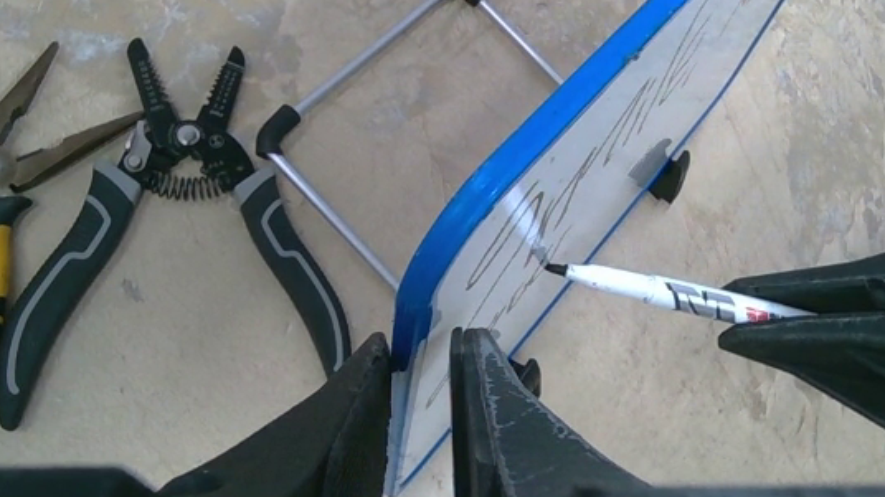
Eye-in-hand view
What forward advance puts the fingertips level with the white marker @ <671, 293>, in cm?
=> Approx. 5.3 centimeters
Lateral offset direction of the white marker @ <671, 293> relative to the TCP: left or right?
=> Right
